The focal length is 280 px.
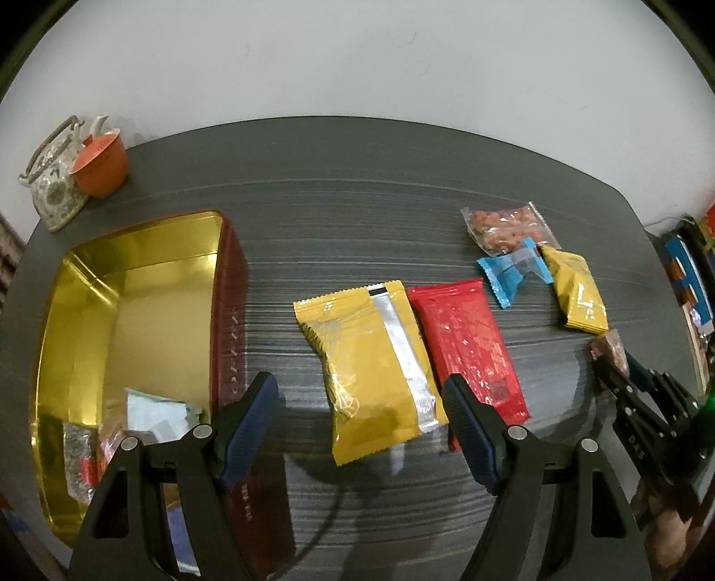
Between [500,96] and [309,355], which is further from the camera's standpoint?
[500,96]

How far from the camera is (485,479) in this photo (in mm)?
63

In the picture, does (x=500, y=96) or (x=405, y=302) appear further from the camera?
(x=500, y=96)

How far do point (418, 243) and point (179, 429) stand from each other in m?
0.207

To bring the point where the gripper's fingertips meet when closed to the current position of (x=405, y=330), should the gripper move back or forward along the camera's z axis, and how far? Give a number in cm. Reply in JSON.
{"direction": "forward", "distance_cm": 2.9}

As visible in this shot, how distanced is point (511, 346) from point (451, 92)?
0.325m

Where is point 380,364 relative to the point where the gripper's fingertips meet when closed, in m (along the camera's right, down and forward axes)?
(0.012, -0.002, 0.013)

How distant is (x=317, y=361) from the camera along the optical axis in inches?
6.35

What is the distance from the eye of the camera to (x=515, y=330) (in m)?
0.179

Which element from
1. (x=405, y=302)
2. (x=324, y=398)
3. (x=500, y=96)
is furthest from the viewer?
(x=500, y=96)

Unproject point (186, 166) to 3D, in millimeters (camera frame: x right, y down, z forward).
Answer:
(-201, -158, 249)

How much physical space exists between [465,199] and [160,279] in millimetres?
281

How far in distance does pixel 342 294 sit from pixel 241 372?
7.8 centimetres

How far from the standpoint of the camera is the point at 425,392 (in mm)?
138

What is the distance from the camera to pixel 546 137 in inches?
12.01

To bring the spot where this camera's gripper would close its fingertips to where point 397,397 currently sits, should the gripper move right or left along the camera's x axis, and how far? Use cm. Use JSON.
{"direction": "right", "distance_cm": 2.1}

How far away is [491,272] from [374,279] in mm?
91

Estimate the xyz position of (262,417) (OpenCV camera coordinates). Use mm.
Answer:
(-35, 43, 91)

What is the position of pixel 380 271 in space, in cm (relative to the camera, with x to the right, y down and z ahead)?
(1.6, -2.2, 19.4)

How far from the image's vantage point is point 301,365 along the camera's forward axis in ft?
0.523

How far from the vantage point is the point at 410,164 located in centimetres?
26.1

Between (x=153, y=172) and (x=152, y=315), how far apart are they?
21.7 cm

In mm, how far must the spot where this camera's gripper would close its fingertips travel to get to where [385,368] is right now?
19

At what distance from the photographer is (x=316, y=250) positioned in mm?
199

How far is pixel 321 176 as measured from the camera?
240mm

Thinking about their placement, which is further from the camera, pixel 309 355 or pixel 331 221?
pixel 331 221

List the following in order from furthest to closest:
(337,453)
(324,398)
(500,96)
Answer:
(500,96), (324,398), (337,453)
